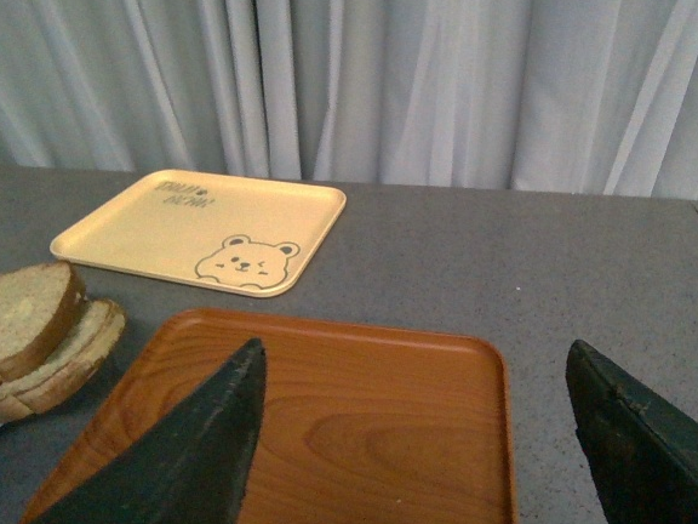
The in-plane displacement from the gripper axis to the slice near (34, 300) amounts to 10.5 inches left and 5.8 inches down.
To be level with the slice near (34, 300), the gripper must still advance 8.5 inches.
